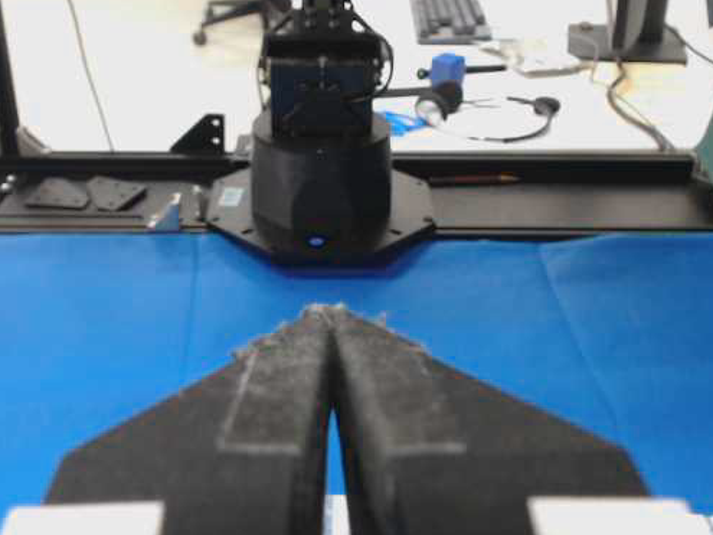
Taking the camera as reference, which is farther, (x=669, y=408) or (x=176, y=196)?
(x=176, y=196)

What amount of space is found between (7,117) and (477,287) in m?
0.47

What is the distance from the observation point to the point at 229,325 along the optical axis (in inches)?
26.50

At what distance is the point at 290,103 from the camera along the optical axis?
67.6 centimetres

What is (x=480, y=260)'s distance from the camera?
0.77 metres

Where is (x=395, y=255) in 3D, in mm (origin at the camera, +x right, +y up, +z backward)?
(31, 9, -749)

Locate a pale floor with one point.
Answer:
[131, 71]

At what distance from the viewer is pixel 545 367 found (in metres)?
0.65

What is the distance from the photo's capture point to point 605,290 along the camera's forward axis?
28.86 inches

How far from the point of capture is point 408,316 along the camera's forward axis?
695 mm

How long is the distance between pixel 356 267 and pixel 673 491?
0.29m

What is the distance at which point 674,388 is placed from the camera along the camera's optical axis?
0.64m

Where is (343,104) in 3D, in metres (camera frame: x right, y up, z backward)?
(-0.009, 0.118, -0.679)

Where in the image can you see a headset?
(545, 107)

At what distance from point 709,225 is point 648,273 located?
0.11 meters

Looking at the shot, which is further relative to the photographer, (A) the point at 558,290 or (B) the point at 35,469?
(A) the point at 558,290

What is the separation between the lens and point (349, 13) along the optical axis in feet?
2.17

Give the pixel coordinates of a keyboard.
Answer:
(450, 6)

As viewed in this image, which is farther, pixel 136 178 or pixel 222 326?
pixel 136 178

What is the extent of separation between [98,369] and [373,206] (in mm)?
251
